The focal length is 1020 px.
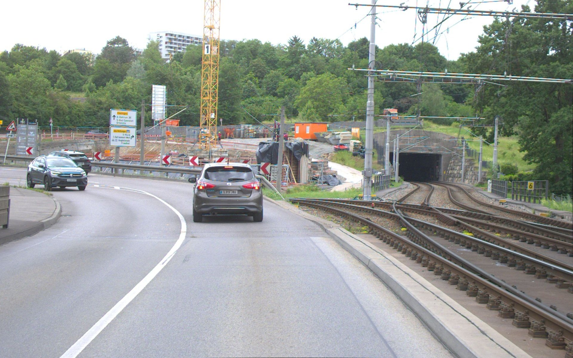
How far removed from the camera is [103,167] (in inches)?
2546

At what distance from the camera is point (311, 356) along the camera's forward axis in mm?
8090

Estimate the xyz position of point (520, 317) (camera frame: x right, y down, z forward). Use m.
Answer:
(2.44, 1.47, 10.59)

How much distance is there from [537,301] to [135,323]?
17.1 feet

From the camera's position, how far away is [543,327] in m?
9.48

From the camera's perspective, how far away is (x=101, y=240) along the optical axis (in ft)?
65.3

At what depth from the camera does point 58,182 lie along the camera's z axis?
45080 mm

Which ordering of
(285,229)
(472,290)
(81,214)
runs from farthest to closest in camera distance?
(81,214) > (285,229) > (472,290)

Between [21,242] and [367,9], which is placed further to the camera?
[367,9]

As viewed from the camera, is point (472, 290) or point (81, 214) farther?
point (81, 214)

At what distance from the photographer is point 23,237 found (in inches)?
759

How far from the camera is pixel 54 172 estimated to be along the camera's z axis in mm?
45453

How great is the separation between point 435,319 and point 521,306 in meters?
1.51

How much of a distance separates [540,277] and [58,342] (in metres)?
8.69

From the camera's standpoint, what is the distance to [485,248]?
19.4 m

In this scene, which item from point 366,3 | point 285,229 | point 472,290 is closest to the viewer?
point 472,290

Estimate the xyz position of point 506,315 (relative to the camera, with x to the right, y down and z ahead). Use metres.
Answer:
(2.37, 1.49, 10.92)

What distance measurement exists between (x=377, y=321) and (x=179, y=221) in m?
16.6

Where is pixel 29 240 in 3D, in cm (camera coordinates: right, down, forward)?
(-480, 122, 1923)

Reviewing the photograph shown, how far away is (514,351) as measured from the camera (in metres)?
7.89

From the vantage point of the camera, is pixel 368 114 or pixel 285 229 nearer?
pixel 285 229

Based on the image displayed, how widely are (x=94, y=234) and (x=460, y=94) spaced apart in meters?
32.0

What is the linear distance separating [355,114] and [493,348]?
161 ft
